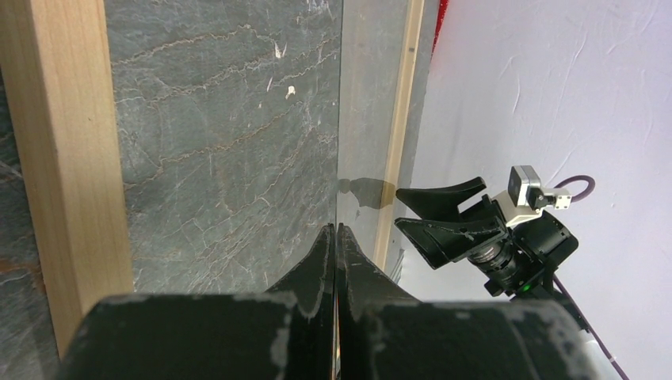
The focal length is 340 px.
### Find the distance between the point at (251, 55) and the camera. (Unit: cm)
15.9 centimetres

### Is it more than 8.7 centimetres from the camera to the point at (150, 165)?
yes

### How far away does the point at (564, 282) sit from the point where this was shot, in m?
0.695 metres

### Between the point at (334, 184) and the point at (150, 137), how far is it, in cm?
18.5 centimetres

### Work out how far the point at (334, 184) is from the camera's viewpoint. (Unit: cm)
29.2 centimetres

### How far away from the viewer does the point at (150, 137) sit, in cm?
11.7 centimetres

